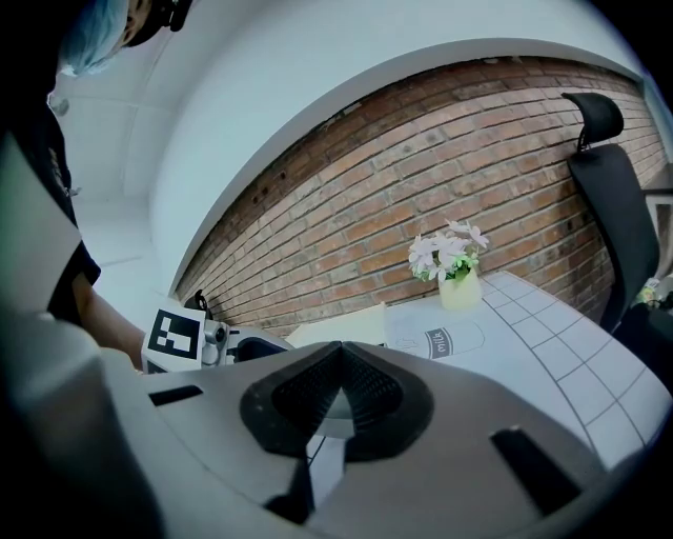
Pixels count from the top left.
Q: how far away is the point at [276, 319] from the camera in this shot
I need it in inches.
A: I'd estimate 31.2 in.
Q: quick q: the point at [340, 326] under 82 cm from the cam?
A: yes
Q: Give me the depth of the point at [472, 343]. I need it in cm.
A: It's about 21.0 cm away.
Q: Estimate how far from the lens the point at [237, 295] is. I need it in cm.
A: The point at [237, 295] sits about 91.5 cm away.
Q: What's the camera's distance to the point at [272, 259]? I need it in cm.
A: Approximately 71.2 cm.
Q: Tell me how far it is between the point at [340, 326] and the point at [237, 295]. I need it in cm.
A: Estimated: 85.8 cm.
